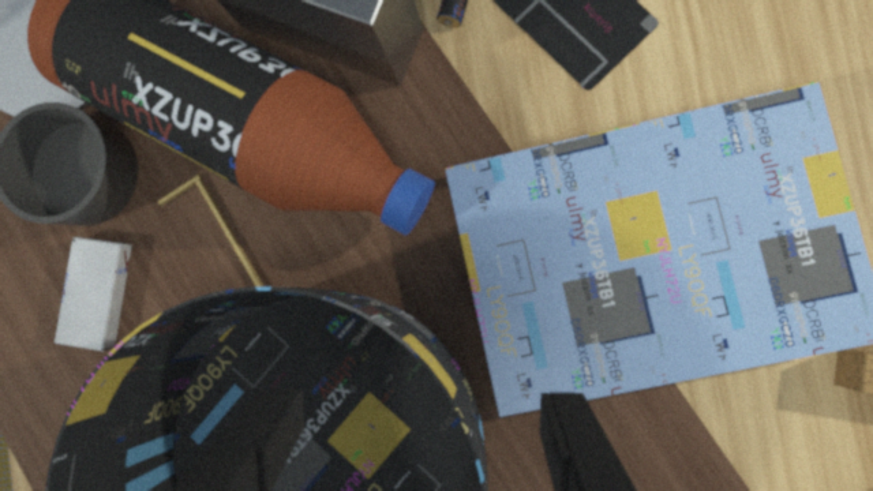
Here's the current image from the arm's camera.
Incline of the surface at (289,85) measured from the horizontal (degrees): 38
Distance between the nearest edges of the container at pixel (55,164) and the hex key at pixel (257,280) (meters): 0.017
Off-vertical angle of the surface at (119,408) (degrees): 1
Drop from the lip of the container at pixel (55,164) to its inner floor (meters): 0.023
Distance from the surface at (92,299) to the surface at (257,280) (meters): 0.093
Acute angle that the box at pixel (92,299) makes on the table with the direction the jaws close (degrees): 83
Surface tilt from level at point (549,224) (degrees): 0
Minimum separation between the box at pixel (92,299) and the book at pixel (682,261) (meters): 0.186
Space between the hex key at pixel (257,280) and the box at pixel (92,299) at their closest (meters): 0.029
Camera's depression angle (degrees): 83
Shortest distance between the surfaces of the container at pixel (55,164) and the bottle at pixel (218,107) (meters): 0.005
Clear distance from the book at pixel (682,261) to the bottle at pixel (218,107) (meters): 0.008
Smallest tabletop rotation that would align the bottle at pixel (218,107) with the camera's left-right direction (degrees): 29
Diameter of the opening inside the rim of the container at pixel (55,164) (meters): 0.059
